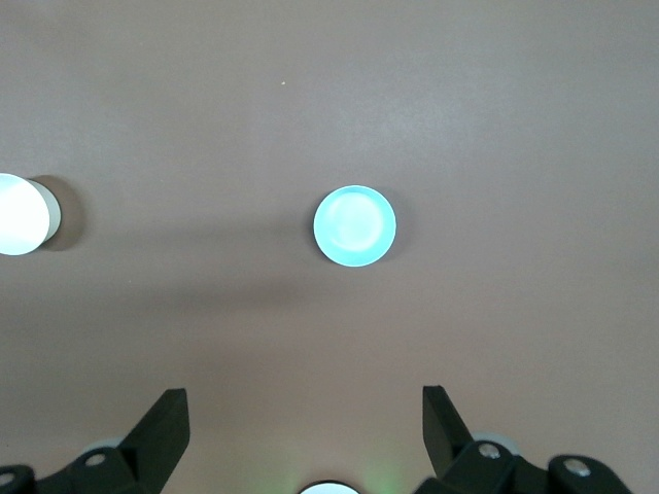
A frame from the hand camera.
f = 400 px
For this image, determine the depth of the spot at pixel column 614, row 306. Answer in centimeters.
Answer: 64.9 centimetres
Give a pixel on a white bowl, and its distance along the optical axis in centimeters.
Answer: column 23, row 213, 57.3 centimetres
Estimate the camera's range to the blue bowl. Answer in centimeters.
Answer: 61.5 centimetres
